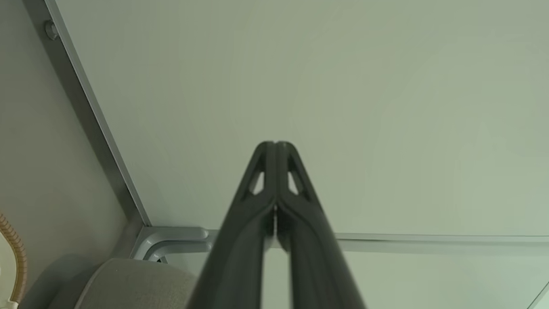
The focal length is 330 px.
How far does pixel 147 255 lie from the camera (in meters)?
0.917

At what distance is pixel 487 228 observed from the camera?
78.6 cm

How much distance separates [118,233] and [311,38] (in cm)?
71.4

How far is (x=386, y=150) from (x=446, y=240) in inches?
12.95

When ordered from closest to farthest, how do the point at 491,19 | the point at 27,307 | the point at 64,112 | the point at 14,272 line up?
the point at 14,272, the point at 491,19, the point at 27,307, the point at 64,112

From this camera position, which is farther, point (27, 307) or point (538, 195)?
point (538, 195)

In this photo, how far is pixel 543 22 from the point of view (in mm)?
489

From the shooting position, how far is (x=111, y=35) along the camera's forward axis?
1.858ft

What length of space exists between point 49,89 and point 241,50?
396 mm

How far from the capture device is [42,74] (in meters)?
0.606

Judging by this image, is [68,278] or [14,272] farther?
[68,278]

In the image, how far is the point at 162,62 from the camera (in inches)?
23.38

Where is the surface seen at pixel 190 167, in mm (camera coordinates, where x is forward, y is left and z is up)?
(750, 190, -27)

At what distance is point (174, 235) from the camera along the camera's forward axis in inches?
35.76

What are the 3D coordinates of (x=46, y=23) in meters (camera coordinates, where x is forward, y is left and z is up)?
(0.607, 0.446, 0.256)

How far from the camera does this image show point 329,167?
0.720 meters

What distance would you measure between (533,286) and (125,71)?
116.3cm

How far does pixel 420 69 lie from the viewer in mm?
559

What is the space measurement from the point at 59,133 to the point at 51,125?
26 mm

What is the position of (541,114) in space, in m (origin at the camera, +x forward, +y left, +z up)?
(0.584, -0.478, 0.072)

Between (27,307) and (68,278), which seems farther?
(68,278)

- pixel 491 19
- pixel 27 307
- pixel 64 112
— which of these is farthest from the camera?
pixel 64 112

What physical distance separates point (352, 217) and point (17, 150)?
0.706 m
